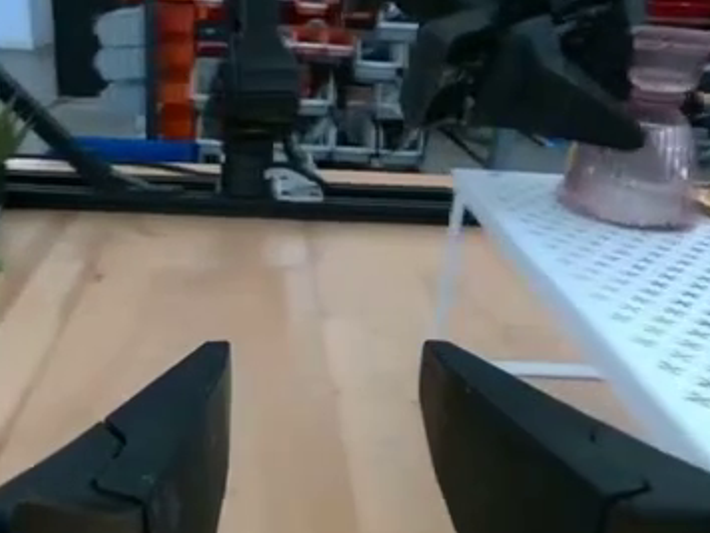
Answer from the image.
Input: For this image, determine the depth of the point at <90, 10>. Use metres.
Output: The distance between the lens and the point at <90, 10> is 3.294m.
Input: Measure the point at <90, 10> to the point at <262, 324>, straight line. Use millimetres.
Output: The real-world distance between the point at <90, 10> and the point at <262, 324> is approximately 3433mm.
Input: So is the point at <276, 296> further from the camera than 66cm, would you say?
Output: no
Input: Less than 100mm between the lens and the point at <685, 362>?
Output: no
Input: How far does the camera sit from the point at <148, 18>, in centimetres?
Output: The camera sees the point at <148, 18> at a depth of 239.2cm.
